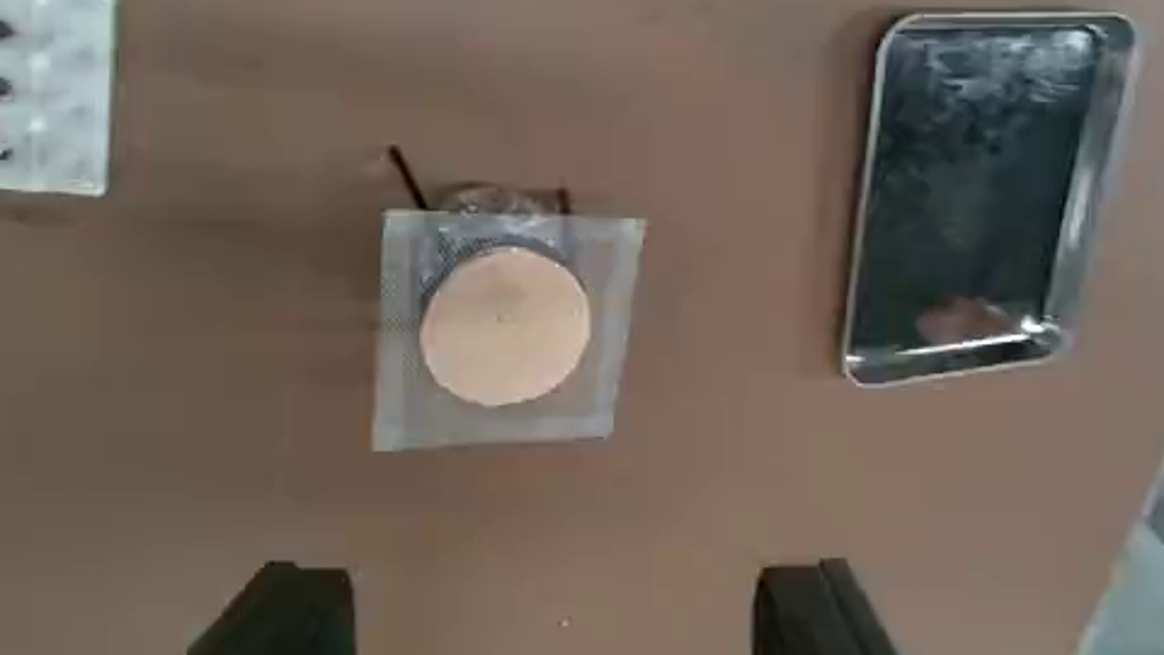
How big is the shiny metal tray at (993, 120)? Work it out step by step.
Real size ≈ 26.4 cm
Edge pixels: (965, 370), (1009, 14)
Apparent size = √((1009 - 965)² + (370 - 14)²) = 359 px
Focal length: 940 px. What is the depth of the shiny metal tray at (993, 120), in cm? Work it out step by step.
Distance = focal length × real size / apparent size = 940 × 26.4 / 359 = 69.1 cm
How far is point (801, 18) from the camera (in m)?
0.582
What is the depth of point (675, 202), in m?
0.603
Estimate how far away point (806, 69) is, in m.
0.596
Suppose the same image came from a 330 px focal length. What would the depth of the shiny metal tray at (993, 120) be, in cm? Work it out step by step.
Distance = focal length × real size / apparent size = 330 × 26.4 / 359 = 24.3 cm
